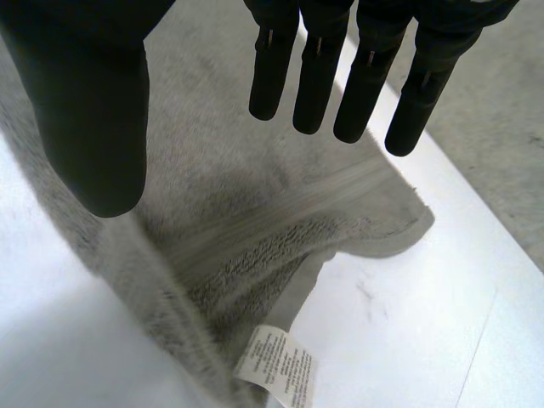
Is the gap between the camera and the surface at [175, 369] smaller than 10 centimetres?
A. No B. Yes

A

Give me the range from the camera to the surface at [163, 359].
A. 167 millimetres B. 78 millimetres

A

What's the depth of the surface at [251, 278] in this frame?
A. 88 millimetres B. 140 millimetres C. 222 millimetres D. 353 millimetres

C

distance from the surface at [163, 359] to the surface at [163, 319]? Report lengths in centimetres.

2.0 centimetres

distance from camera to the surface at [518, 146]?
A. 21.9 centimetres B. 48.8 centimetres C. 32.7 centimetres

B

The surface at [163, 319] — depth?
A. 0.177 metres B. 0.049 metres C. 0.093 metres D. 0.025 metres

A

